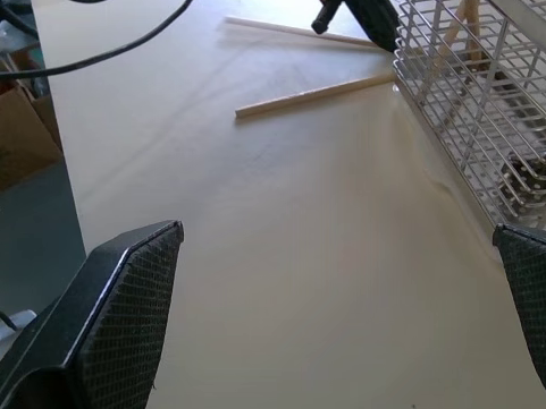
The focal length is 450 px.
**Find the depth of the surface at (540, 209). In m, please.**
About 0.251 m.

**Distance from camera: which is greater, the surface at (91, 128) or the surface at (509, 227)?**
The surface at (91, 128).

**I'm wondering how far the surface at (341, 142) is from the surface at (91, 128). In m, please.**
About 0.225 m.

